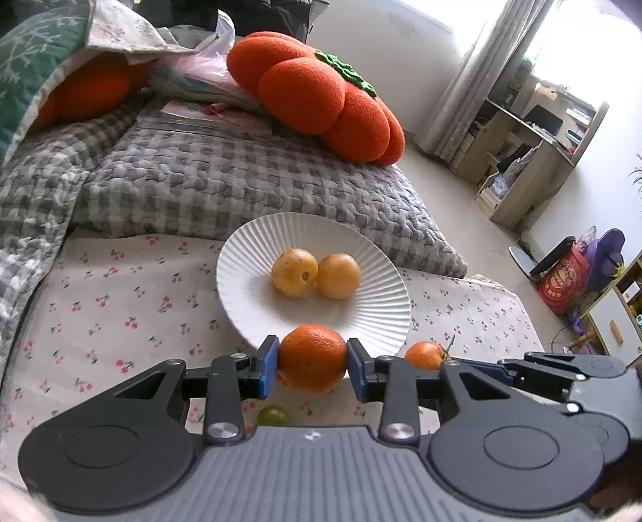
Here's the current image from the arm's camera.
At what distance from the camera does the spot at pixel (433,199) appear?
roughly 1.632 meters
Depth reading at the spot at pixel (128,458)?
roughly 0.044 meters
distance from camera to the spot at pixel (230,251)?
roughly 0.298 meters
